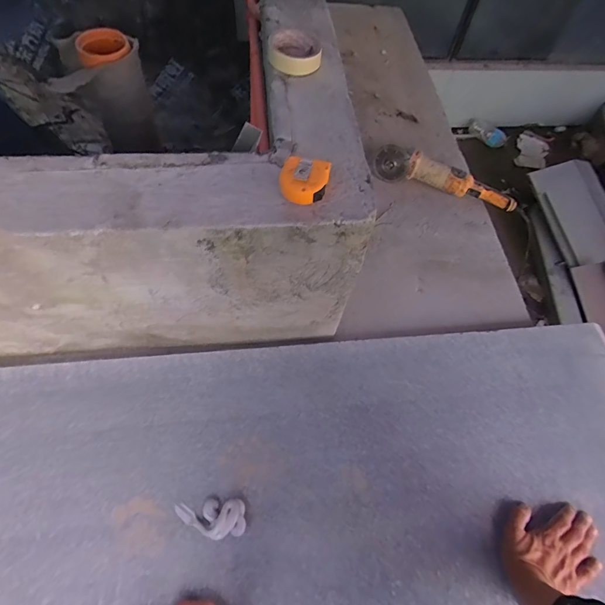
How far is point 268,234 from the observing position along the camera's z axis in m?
0.454

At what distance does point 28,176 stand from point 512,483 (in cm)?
89.1

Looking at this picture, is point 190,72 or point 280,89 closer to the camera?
point 280,89

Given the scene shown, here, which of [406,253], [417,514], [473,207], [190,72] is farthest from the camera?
[190,72]

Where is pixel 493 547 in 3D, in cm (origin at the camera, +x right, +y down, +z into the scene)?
(32.1, 41.2, 61.2)

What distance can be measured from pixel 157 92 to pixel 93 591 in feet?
6.209

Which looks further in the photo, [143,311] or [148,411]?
[148,411]

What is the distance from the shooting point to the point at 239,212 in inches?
17.38

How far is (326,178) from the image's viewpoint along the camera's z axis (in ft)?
1.458

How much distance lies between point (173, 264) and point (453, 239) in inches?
30.02

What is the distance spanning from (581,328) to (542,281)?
1.196 m

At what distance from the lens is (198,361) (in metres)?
0.727

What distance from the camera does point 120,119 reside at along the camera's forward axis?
67.7cm

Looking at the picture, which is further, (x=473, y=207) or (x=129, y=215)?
(x=473, y=207)

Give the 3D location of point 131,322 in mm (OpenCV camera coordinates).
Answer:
(-299, 34, 638)

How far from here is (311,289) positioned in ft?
1.918

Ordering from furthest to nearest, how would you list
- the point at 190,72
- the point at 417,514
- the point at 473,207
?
the point at 190,72 > the point at 473,207 > the point at 417,514

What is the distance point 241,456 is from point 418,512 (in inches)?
12.72

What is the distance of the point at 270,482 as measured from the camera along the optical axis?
638mm

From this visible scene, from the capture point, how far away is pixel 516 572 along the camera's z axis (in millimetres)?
568

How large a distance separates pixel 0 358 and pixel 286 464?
0.601 metres

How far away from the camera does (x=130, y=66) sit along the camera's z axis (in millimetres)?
632

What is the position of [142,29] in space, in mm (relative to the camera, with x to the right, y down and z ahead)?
(-654, -1116, 1486)
